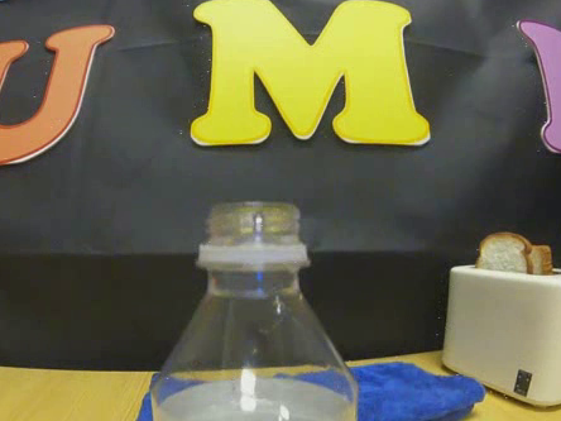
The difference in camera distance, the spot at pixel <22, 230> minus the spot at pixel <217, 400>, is 37.8 centimetres.
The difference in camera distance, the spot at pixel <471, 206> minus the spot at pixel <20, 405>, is 23.0 centimetres.
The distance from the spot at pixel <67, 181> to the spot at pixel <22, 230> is 9.8 centimetres.
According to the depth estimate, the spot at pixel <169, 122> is 51.7 centimetres from the camera.
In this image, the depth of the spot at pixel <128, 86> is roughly 52.5 centimetres.
